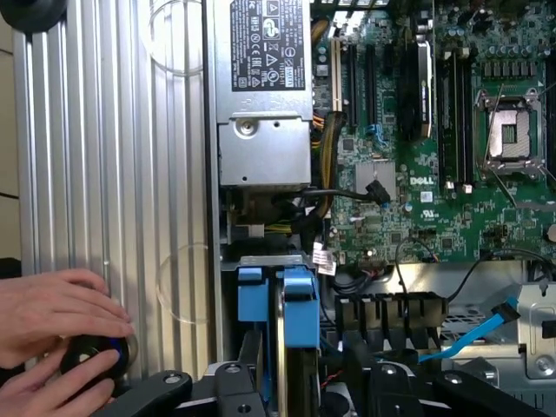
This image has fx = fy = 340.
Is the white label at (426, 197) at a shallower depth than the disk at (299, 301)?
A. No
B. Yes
A
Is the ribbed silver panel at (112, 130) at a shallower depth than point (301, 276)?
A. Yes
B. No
B
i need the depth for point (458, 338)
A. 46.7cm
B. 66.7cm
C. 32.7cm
C
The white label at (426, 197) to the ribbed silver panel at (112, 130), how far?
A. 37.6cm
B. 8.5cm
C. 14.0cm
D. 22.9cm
A
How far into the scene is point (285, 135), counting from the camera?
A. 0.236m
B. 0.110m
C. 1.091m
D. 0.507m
A
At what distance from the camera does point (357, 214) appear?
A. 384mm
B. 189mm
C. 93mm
A
